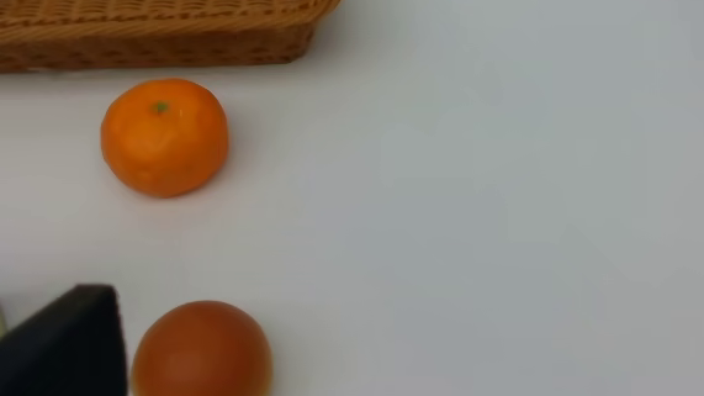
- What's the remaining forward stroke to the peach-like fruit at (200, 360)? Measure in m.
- Approximately 0.165 metres.
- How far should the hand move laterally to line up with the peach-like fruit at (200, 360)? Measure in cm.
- 8.8 centimetres to the left.
